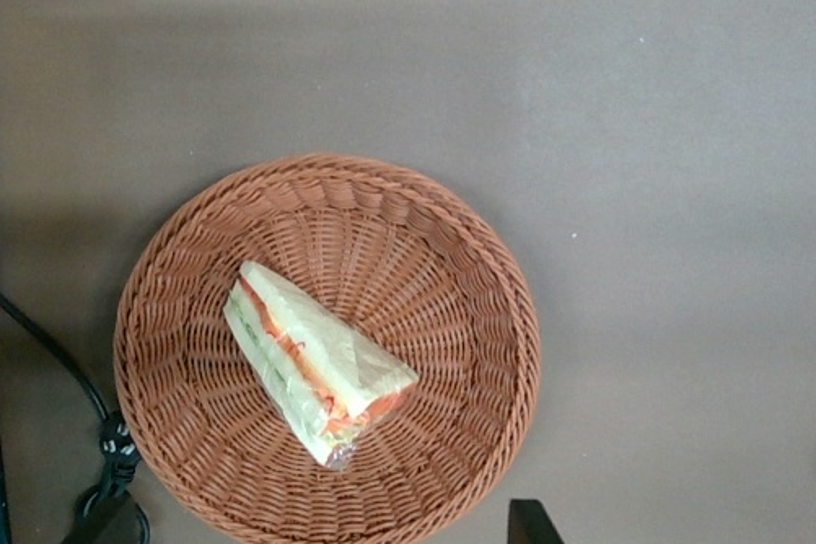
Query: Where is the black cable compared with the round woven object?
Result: The black cable is to the left of the round woven basket.
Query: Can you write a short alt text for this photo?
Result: A wrapped sandwich wedge lies in a round brown wicker basket on a plain grey surface.
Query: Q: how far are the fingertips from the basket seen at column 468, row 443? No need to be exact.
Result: It measures 33 cm.
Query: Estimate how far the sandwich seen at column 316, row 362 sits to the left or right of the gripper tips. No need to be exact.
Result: For the sandwich seen at column 316, row 362: 2 cm to the left.
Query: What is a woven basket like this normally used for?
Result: Holding or serving food and small items
